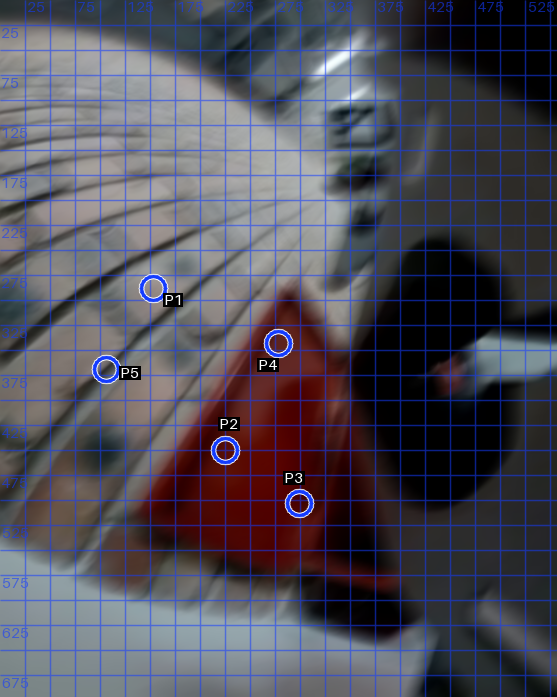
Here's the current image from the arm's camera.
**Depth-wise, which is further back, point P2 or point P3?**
point P3

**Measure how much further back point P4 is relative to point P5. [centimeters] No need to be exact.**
17

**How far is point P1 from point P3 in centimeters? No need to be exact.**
30

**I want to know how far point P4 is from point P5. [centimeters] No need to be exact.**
22

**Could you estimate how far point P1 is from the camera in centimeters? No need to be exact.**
20

